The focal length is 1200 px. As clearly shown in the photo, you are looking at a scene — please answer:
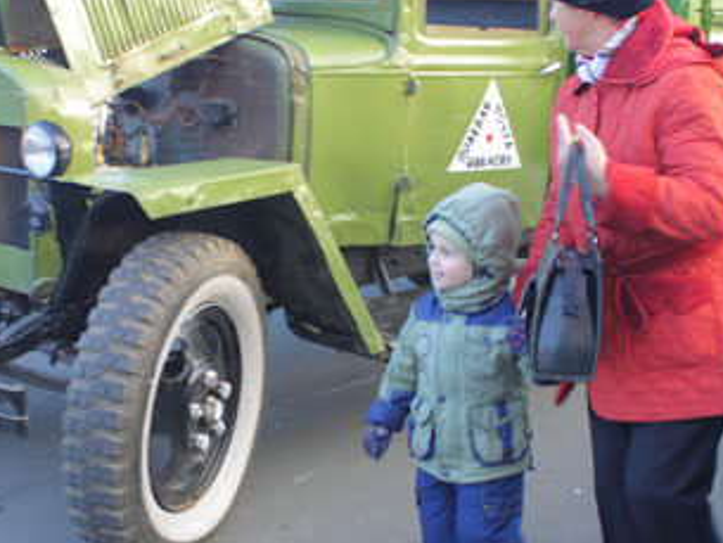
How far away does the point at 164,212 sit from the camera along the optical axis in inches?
137

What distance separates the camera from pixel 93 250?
151 inches

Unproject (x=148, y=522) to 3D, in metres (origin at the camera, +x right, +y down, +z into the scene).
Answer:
(-0.63, 0.75, 3.55)

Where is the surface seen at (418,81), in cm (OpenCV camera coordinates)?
(22, -74, 469)

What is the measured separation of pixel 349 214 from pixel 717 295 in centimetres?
212

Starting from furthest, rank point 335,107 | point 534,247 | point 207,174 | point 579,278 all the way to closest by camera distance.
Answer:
point 335,107, point 207,174, point 534,247, point 579,278

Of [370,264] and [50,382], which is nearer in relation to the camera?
[50,382]

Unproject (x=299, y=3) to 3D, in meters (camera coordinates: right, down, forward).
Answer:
(-0.26, -1.11, 4.99)

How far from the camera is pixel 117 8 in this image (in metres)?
4.17

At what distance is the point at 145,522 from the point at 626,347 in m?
1.58

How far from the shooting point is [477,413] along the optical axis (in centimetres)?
314

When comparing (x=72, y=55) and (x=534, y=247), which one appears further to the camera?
(x=72, y=55)

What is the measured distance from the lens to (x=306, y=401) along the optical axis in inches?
214

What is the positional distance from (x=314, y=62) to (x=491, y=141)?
98cm

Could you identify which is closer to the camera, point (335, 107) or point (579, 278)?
point (579, 278)

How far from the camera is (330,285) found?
4143 millimetres

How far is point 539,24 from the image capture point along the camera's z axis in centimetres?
520

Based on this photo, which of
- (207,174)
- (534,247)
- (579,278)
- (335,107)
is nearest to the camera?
(579,278)

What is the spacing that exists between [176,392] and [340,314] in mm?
686

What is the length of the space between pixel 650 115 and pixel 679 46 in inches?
7.7

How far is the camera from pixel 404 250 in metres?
5.04

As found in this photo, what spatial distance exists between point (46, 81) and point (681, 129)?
2.22 m

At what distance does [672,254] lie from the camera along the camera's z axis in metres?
2.70
